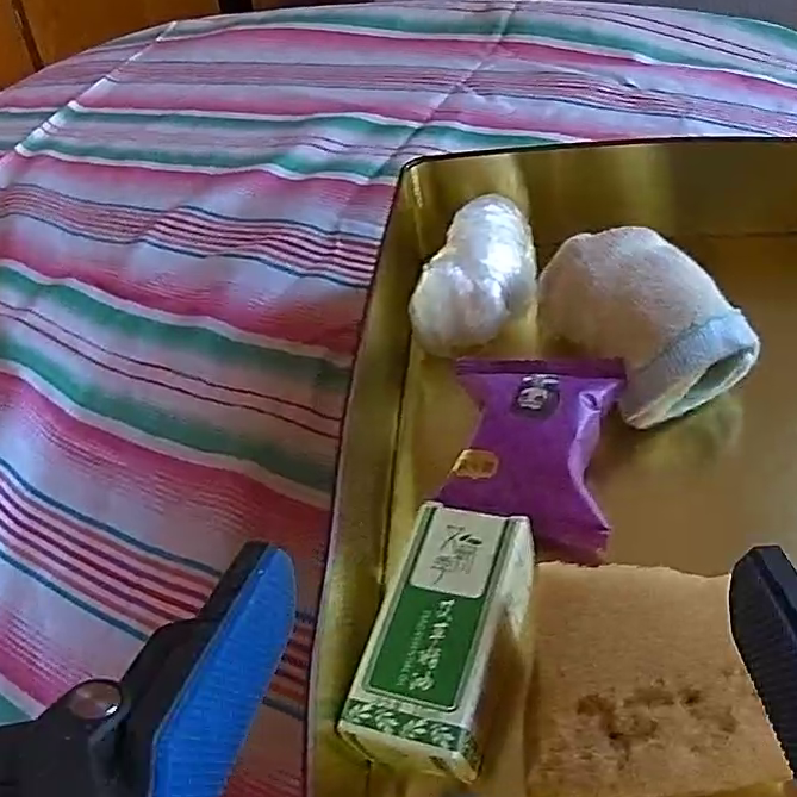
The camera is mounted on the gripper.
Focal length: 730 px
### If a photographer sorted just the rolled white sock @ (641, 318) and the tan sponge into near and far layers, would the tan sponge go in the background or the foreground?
The foreground

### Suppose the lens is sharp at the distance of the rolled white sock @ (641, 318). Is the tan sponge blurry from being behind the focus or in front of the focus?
In front of the focus

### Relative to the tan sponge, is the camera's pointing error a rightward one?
No

